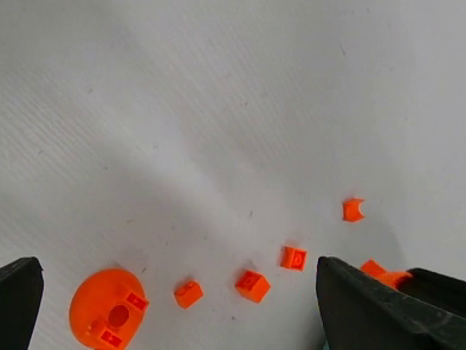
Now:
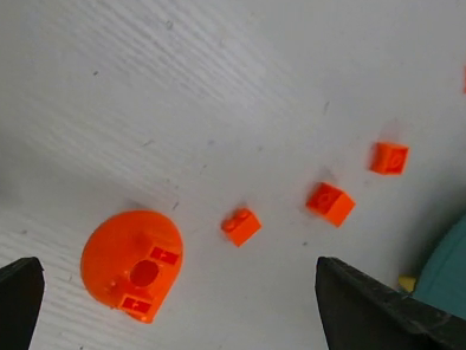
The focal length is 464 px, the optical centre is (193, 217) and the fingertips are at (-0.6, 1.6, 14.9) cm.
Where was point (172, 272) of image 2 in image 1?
[138, 318]
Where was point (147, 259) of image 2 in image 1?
[123, 304]
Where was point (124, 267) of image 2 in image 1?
[104, 310]
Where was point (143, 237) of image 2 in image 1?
[121, 286]
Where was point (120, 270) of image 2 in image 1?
[100, 312]
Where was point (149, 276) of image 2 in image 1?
[121, 319]
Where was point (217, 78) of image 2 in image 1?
[180, 184]
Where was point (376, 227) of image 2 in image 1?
[285, 311]
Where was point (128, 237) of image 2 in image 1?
[110, 286]
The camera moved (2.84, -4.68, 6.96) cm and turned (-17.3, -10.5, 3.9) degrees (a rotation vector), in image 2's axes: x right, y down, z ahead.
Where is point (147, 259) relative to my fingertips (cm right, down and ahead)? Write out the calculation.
Same point in image 1: (123, 304)
Lens distortion: small
With the camera's turn undone = (123, 304) rotated by (17.3, 10.5, -3.9) degrees = (211, 164)
Parallax in y = 164 - 259 = -95 px
Pixels from centre = 164 - 217 = -53 px
Depth = (focal length * move down - pixels from centre * move ahead) / parallax = (464 * (-4.68) - (-53) * 6.96) / (-95) = (-2171.52 - (-368.88)) / (-95) = -1802.64 / (-95) = 19.0 cm
Right of the camera = (x - centre x) * depth / focal length = (147 - 193) * 19.0 / 464 = -1.9 cm
Down from the camera = (y - centre y) * depth / focal length = (259 - 217) * 19.0 / 464 = 1.7 cm
Offset = (right, down, depth) - fingertips = (-1.9, 1.7, 19.0) - (-0.6, 1.6, 14.9) = (-1.3, 0.1, 4.1) cm
Between the fingers? no
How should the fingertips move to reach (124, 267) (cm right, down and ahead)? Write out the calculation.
Same point in image 1: (104, 310)
Lens distortion: small
With the camera's turn undone = (104, 310) rotated by (17.3, 10.5, -3.9) degrees = (193, 171)
Parallax in y = 171 - 267 = -96 px
Pixels from centre = 171 - 217 = -46 px
Depth = (focal length * move down - pixels from centre * move ahead) / parallax = (464 * (-4.68) - (-46) * 6.96) / (-96) = (-2171.52 - (-320.16)) / (-96) = -1851.36 / (-96) = 19.3 cm
Right of the camera = (x - centre x) * depth / focal length = (124 - 193) * 19.3 / 464 = -2.9 cm
Down from the camera = (y - centre y) * depth / focal length = (267 - 217) * 19.3 / 464 = 2.1 cm
Offset = (right, down, depth) - fingertips = (-2.9, 2.1, 19.3) - (-0.6, 1.6, 14.9) = (-2.3, 0.5, 4.4) cm
Between the fingers? no
